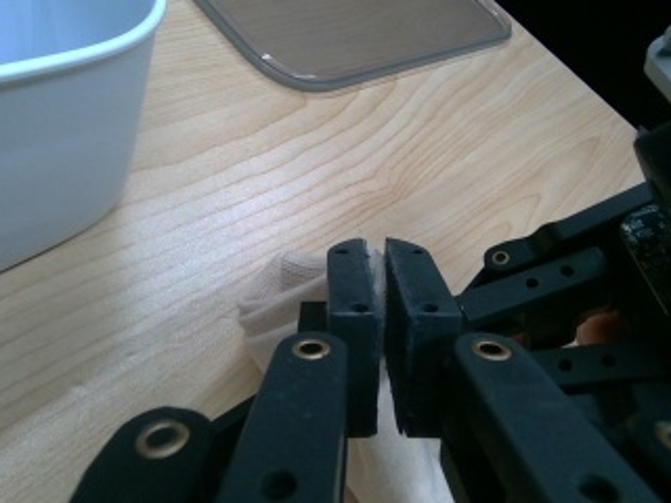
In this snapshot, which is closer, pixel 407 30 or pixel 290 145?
pixel 290 145

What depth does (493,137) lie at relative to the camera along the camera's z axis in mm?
313

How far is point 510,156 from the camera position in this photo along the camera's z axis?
1.010 feet

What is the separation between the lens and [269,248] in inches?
7.22

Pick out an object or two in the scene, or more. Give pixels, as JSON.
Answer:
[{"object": "sock", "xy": [277, 300]}]

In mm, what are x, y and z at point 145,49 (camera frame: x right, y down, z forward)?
(-45, -48, 108)

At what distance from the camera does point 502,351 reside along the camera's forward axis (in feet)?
0.23

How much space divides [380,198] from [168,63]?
4.74 inches

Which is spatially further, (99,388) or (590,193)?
(590,193)

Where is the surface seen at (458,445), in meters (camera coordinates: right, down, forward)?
(0.019, 0.030, 0.070)

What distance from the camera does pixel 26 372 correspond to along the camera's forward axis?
125 mm

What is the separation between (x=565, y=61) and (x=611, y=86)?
0.179 feet

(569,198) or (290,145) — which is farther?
(569,198)

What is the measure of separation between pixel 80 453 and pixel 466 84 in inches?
12.82

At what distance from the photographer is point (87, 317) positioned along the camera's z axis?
140 millimetres

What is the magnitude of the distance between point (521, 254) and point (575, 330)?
3.2 centimetres

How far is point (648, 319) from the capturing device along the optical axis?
11.7 cm

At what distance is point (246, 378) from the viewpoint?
0.15m
